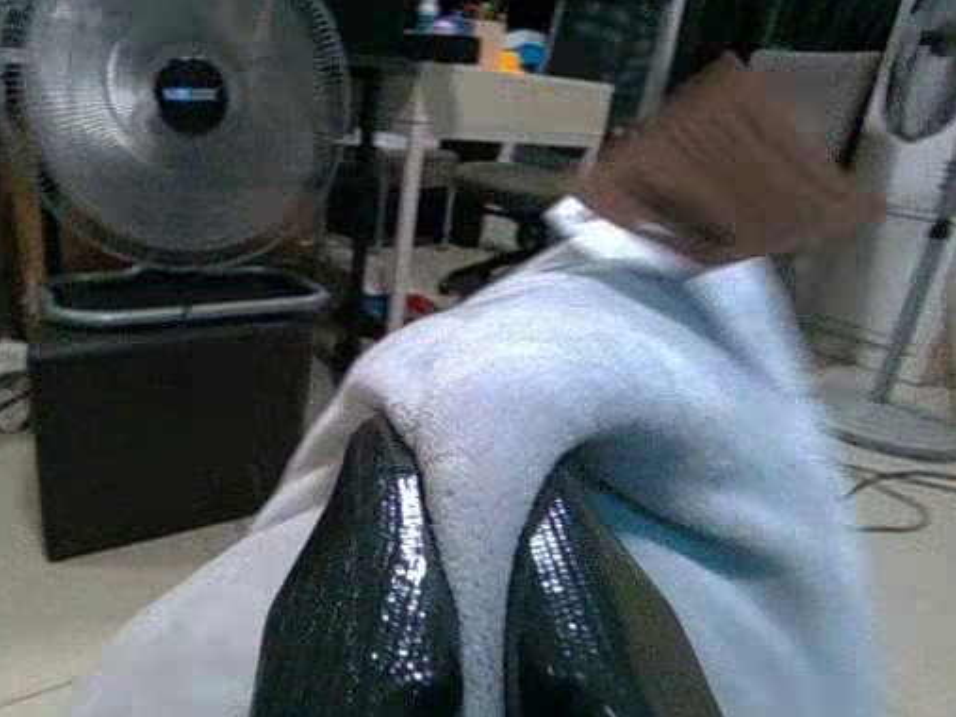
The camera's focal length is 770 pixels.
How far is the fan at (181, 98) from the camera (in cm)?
97.5
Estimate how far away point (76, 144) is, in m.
0.939
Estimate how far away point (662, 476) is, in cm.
9.8
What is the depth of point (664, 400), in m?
0.095
